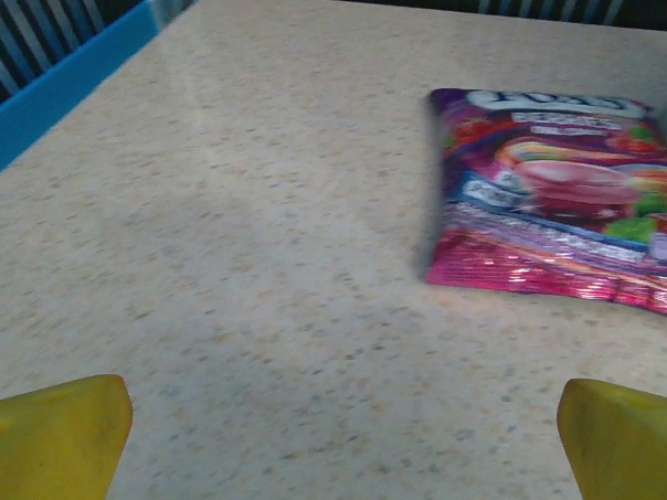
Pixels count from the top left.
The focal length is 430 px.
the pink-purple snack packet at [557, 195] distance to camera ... 20 cm
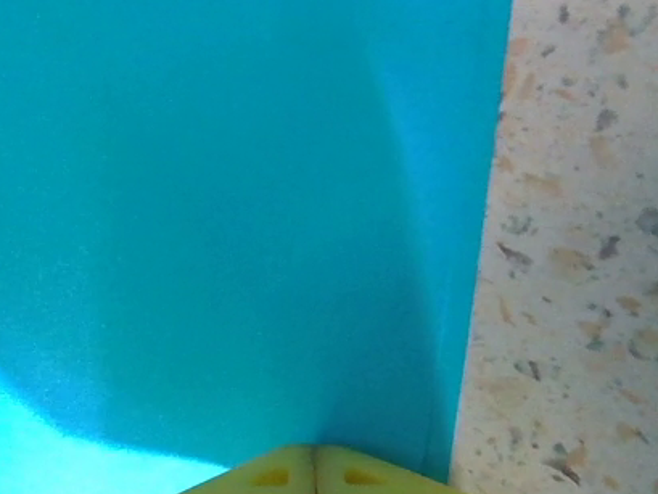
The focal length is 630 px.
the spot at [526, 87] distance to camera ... 7 cm
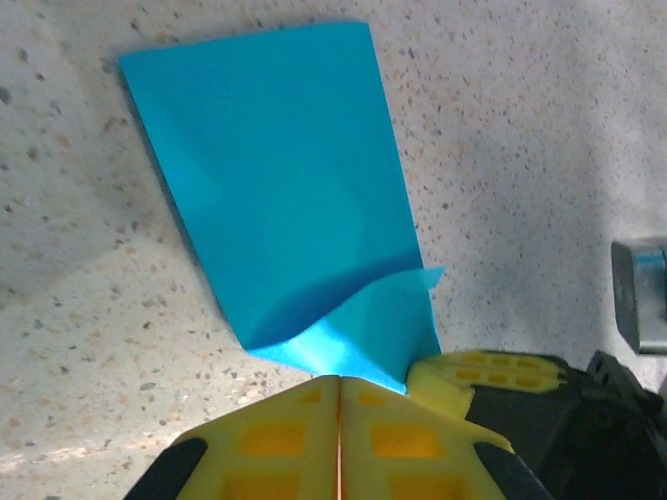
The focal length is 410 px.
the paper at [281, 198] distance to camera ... 15 cm
